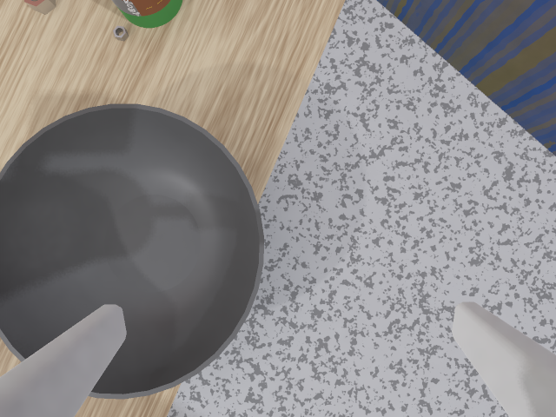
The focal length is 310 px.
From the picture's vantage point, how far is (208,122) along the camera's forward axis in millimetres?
254

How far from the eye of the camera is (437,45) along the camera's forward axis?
702 millimetres

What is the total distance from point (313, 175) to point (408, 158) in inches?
3.05

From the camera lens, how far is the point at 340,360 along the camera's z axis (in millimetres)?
240

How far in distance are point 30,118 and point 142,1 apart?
0.14 m

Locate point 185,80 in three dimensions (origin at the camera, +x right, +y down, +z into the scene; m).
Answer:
(-0.077, -0.106, 0.257)

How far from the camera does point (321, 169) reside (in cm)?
24.9

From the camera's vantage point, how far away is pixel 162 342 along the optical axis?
0.22 meters

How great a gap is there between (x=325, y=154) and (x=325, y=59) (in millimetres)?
79

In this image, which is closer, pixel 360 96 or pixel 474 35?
pixel 360 96

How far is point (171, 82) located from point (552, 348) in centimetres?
36.5

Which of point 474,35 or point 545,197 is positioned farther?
point 474,35

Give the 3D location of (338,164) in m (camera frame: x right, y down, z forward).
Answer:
(0.049, -0.035, 0.249)

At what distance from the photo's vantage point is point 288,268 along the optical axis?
0.24m

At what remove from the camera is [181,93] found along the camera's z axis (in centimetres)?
25.6

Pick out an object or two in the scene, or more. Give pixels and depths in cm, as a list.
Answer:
- nut (117, 32): 25.9 cm
- bowl (129, 241): 24.6 cm

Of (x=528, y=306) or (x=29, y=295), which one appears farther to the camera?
(x=528, y=306)

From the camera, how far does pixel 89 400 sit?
0.801ft
